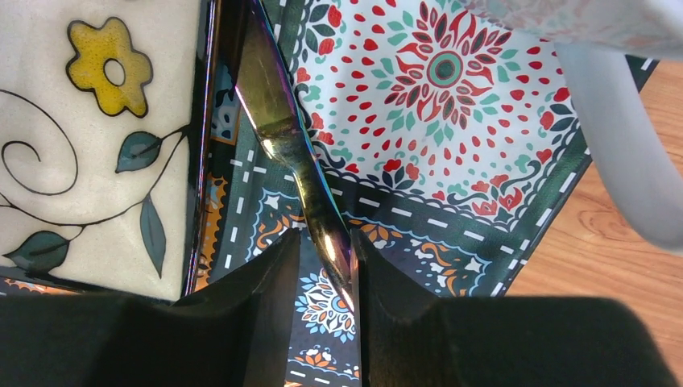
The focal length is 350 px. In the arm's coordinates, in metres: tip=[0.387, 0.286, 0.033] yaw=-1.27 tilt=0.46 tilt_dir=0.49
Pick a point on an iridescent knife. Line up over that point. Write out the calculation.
Iridescent knife: at (264, 88)
Where the gripper would land: (324, 236)
Offset right in the picture ≈ -0.020 m
Offset up in the picture ≈ 0.062 m
Picture right, in the arm's axes = (cos(yaw), sin(yaw)) = (cos(-1.27), sin(-1.27)) = (0.296, -0.955)
Picture up, in the arm's axes = (-sin(yaw), cos(yaw)) = (0.955, 0.296)
Move = offset right × picture right + offset up × picture up = -0.020 × (0.296, -0.955) + 0.062 × (0.955, 0.296) = (0.053, 0.037) m
Target = tip + move = (0.387, 0.286) + (0.053, 0.037) = (0.440, 0.323) m
Distance to move = √(0.053² + 0.037²) = 0.065 m
Lined up before moving (within 0.02 m)? 0.065 ≥ 0.02, so no
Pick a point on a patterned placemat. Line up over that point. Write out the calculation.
Patterned placemat: at (442, 122)
Where the gripper would land: (324, 236)
Offset right in the picture ≈ 0.045 m
Offset up in the picture ≈ 0.050 m
Picture right, in the arm's axes = (cos(yaw), sin(yaw)) = (cos(-1.27), sin(-1.27)) = (0.296, -0.955)
Picture up, in the arm's axes = (-sin(yaw), cos(yaw)) = (0.955, 0.296)
Move = offset right × picture right + offset up × picture up = 0.045 × (0.296, -0.955) + 0.050 × (0.955, 0.296) = (0.061, -0.028) m
Target = tip + move = (0.387, 0.286) + (0.061, -0.028) = (0.448, 0.258) m
Distance to move = √(0.061² + (-0.028)²) = 0.067 m
Lined up before moving (within 0.02 m)? 0.067 ≥ 0.02, so no
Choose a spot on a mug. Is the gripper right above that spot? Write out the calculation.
Mug: at (608, 102)
Where the gripper would land: (324, 236)
Offset right in the picture ≈ 0.082 m
Offset up in the picture ≈ 0.062 m
Picture right, in the arm's axes = (cos(yaw), sin(yaw)) = (cos(-1.27), sin(-1.27)) = (0.296, -0.955)
Picture up, in the arm's axes = (-sin(yaw), cos(yaw)) = (0.955, 0.296)
Move = offset right × picture right + offset up × picture up = 0.082 × (0.296, -0.955) + 0.062 × (0.955, 0.296) = (0.083, -0.060) m
Target = tip + move = (0.387, 0.286) + (0.083, -0.060) = (0.470, 0.226) m
Distance to move = √(0.083² + (-0.060)²) = 0.102 m
Lined up (within 0.02 m)? 0.102 ≥ 0.02, so no
